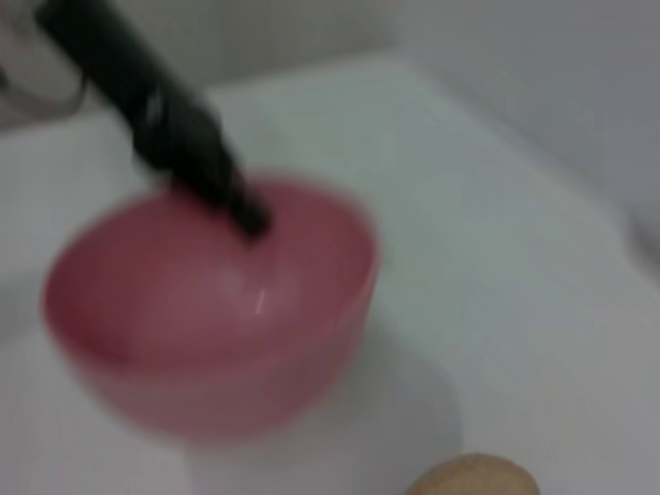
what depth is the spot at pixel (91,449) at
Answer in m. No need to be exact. Approx. 0.33 meters
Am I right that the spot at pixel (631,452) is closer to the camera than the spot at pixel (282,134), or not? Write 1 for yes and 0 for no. 1
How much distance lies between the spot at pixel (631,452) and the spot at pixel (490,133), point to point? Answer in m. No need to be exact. Approx. 0.33 meters
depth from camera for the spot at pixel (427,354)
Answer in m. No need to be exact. Approx. 0.37 meters
